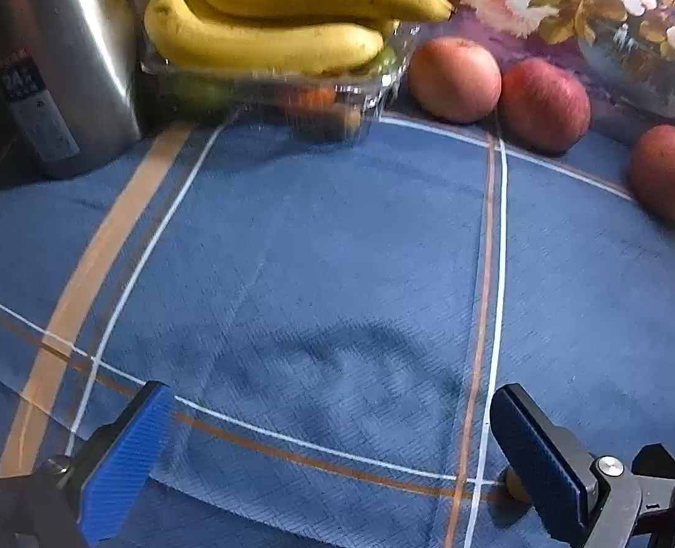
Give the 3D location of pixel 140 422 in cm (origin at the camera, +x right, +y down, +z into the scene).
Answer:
(-5.2, 3.9, 8.5)

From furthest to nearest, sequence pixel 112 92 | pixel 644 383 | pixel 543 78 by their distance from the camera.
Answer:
1. pixel 543 78
2. pixel 112 92
3. pixel 644 383

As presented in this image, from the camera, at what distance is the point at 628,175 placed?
26.1cm

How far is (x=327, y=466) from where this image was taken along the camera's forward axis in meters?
0.154

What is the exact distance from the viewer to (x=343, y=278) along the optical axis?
199 mm

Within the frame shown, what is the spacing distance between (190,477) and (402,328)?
4.93 inches

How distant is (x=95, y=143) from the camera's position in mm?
218

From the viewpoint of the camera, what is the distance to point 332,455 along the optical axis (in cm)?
15.6

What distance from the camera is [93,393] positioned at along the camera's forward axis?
0.159m

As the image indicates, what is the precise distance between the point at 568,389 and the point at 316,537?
14.9 centimetres

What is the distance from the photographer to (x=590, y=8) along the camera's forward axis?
0.676ft

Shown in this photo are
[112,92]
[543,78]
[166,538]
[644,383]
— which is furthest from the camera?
[543,78]

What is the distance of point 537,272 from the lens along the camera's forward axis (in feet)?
0.676

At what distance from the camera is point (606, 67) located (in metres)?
0.240

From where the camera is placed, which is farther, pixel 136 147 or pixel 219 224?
pixel 136 147

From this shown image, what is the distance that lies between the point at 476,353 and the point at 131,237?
206mm

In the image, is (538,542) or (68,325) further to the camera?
(68,325)

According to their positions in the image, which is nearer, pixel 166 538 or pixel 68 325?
pixel 166 538

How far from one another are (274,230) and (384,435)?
0.124 metres

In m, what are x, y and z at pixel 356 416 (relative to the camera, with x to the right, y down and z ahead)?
(0.009, 0.065, 0.165)

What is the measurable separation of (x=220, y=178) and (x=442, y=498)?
0.720ft

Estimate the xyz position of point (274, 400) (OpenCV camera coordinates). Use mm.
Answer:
(-29, 59, 167)

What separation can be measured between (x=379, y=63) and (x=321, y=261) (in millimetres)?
130
